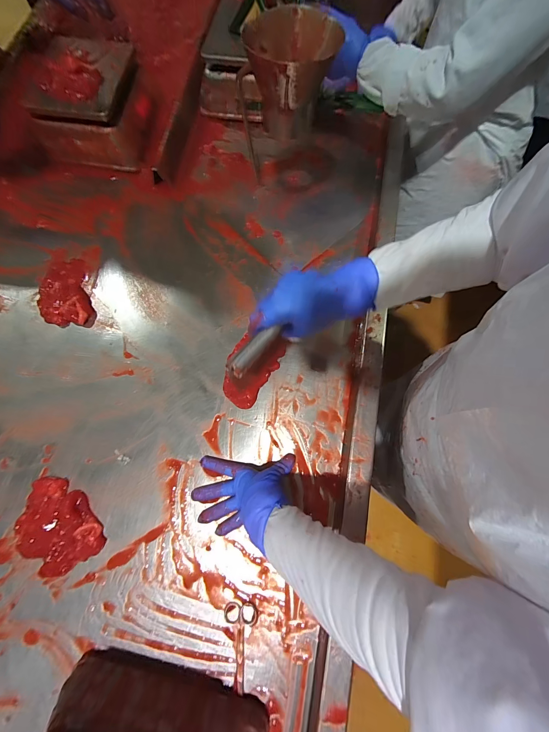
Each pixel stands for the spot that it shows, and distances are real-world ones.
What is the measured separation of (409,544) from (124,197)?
1.464 m

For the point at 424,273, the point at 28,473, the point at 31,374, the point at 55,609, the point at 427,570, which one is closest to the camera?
the point at 424,273

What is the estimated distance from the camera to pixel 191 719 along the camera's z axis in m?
0.369

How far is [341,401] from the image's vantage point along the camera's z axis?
0.519m

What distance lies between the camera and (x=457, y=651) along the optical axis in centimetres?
16.6

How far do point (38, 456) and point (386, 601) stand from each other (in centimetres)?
59.4

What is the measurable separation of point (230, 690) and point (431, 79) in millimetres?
980

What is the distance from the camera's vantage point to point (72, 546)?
469mm

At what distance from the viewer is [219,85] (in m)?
0.671

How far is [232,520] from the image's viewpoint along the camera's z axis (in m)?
0.466

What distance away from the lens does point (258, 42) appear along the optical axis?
0.418m

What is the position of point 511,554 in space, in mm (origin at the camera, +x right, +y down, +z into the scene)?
(145, 116, 175)

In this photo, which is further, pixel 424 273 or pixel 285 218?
pixel 285 218

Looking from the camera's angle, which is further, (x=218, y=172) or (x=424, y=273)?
(x=218, y=172)

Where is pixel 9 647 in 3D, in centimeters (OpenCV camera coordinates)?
(-41.5, 43.9, 44.6)

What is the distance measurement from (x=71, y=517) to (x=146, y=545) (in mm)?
133

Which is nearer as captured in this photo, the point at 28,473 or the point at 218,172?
the point at 28,473

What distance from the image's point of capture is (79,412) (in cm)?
54.1

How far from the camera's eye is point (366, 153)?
2.209 feet

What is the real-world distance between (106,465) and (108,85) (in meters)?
0.775

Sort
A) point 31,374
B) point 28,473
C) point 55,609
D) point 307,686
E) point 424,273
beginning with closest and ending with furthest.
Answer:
point 424,273 → point 307,686 → point 55,609 → point 28,473 → point 31,374

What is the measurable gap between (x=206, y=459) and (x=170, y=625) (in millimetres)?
251

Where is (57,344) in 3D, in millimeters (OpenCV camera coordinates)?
(-442, -44, 582)
